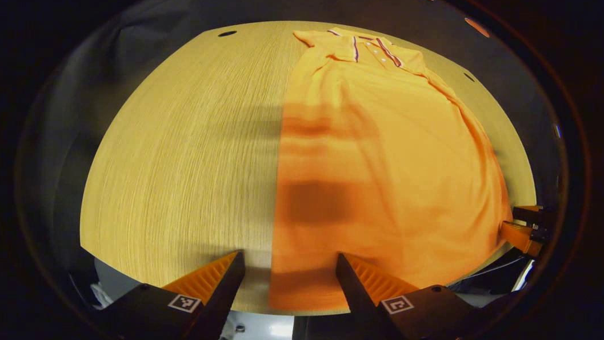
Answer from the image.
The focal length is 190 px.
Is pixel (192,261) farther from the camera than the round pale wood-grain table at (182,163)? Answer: nope
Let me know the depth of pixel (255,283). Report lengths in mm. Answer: Maybe 135mm.
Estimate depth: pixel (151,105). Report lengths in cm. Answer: 21.9cm, roughly.
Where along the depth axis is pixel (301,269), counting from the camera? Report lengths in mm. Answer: Pixel (301,269) sits about 141mm away.
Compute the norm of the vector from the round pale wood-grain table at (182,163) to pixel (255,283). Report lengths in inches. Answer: 6.5in or so.
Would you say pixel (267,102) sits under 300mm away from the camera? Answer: yep
